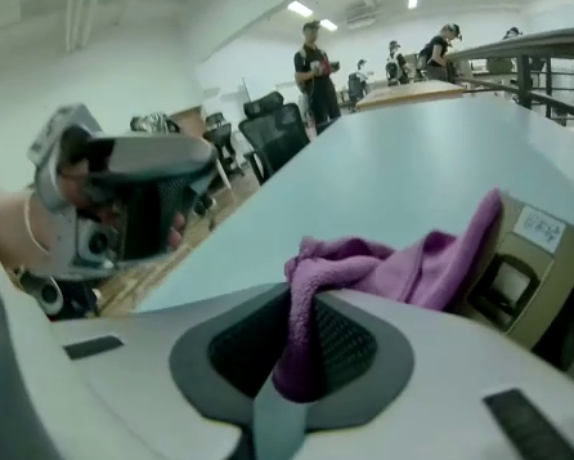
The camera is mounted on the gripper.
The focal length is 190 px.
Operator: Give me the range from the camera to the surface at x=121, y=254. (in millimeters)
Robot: Depth: 136 mm.
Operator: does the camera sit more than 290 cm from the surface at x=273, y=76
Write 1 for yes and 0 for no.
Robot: 1
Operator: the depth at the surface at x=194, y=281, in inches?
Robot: Looks like 11.4 in.
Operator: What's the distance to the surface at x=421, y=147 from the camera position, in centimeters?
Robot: It's roughly 36.2 cm from the lens.
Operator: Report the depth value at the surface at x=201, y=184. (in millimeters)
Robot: The surface at x=201, y=184 sits about 154 mm away.
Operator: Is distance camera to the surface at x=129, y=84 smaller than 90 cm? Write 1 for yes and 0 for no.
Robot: 0
